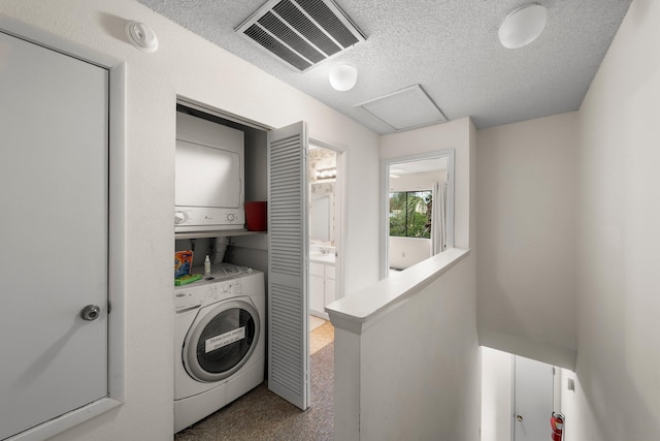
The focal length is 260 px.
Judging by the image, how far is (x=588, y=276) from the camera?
6.37 ft

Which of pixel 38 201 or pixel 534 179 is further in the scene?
pixel 534 179

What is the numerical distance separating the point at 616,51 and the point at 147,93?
234 cm

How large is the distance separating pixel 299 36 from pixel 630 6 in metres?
1.50

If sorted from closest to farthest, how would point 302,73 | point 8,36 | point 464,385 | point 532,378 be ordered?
point 8,36, point 302,73, point 464,385, point 532,378

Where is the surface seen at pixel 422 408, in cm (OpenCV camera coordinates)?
(48, 98, 134)

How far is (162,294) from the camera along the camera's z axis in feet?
4.07

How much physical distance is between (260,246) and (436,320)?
1.37 meters

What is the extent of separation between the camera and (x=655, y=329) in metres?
0.99

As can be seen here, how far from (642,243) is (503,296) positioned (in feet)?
6.17

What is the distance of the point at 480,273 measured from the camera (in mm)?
2869

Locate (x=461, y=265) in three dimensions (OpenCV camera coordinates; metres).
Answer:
(1.09, 0.38, 2.13)

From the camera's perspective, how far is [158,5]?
1167 mm

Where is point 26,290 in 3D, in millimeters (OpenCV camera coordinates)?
(-1060, 245, 892)

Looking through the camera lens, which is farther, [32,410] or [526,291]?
[526,291]

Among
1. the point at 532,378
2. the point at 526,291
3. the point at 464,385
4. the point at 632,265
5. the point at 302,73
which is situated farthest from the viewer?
the point at 532,378

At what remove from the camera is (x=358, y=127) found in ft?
8.61

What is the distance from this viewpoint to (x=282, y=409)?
1.67m

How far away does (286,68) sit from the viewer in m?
1.64

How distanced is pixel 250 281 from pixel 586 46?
245 centimetres

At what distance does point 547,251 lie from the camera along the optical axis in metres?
2.52

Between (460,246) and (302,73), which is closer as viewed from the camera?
(302,73)

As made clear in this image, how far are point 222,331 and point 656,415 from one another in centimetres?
207
